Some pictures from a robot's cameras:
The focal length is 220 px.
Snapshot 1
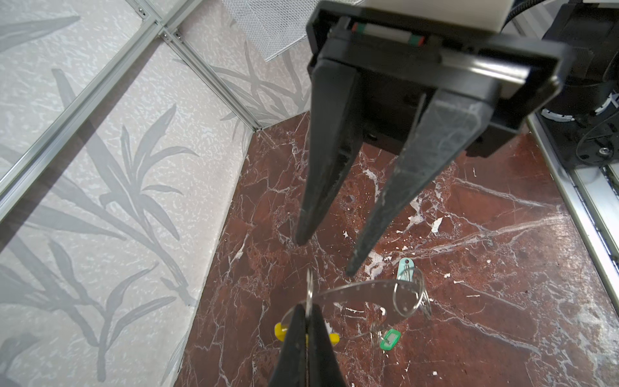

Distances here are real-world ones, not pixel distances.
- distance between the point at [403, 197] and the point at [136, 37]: 73.7 cm
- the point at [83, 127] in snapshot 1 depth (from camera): 45.2 cm
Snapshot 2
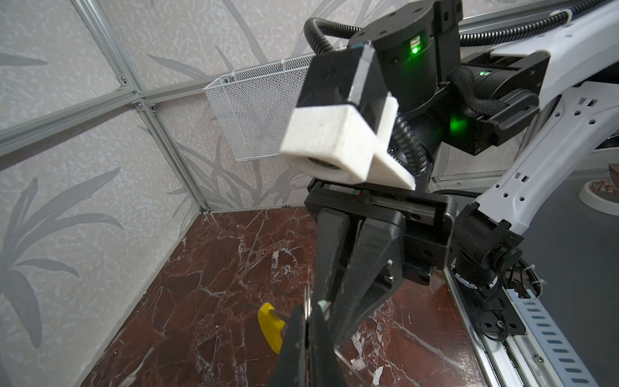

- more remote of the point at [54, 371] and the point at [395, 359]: the point at [54, 371]
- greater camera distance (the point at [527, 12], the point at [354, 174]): the point at [527, 12]
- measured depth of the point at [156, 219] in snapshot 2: 64.6 cm
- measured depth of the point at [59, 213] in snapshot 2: 44.1 cm
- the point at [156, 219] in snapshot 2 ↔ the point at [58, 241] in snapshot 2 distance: 21.8 cm
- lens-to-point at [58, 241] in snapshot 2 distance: 43.5 cm
